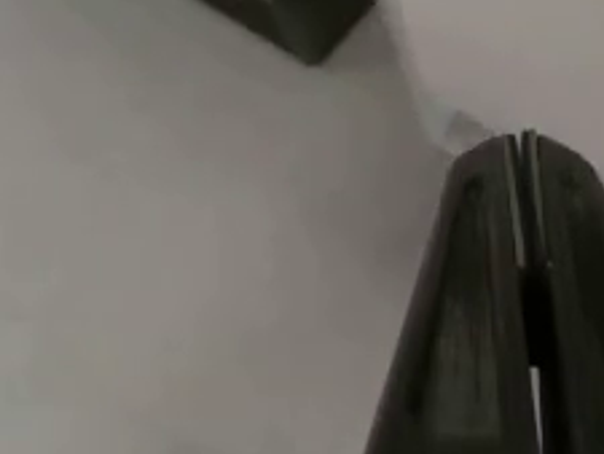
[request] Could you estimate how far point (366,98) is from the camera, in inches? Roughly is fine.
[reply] ~43 inches
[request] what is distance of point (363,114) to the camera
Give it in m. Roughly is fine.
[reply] ~1.09 meters
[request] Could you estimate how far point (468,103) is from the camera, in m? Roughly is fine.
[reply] ~0.84 meters
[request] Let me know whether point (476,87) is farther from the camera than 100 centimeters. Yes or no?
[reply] no
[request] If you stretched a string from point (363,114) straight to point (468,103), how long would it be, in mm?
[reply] ~269 millimeters
